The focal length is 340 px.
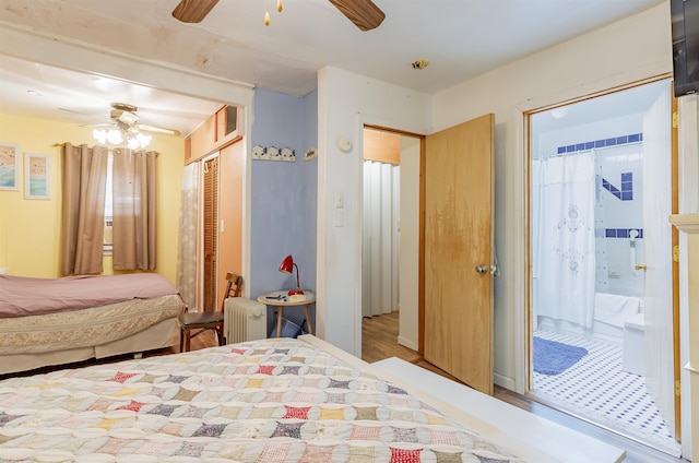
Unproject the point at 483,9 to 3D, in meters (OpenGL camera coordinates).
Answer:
(0.74, 1.23, -1.90)

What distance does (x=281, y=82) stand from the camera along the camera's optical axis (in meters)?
2.88

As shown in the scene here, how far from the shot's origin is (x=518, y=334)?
252 cm

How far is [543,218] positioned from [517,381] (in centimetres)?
238

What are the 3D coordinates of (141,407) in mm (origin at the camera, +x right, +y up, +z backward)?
(-672, -569, -1111)

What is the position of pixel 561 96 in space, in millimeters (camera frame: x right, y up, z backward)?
(1410, 895, -2285)

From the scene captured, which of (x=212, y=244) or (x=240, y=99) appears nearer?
(x=240, y=99)

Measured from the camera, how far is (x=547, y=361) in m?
3.18

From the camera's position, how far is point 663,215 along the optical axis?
7.14ft

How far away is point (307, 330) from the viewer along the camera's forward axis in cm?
303

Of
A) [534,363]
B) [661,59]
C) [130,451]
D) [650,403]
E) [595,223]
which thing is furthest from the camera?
[595,223]

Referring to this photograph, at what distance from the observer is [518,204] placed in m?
2.52

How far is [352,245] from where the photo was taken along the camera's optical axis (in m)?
2.70

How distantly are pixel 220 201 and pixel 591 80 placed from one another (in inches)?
134

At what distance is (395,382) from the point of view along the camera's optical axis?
146cm

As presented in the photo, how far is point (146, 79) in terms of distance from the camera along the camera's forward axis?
246cm

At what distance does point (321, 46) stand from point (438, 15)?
2.52 ft

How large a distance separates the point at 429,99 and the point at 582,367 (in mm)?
2763

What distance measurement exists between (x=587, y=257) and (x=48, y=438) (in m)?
4.53

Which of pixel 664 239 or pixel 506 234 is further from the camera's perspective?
pixel 506 234

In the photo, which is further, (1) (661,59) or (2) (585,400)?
(2) (585,400)

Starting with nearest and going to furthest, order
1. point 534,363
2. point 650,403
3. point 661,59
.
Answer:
point 661,59 → point 650,403 → point 534,363

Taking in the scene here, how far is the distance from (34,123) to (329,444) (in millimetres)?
5262
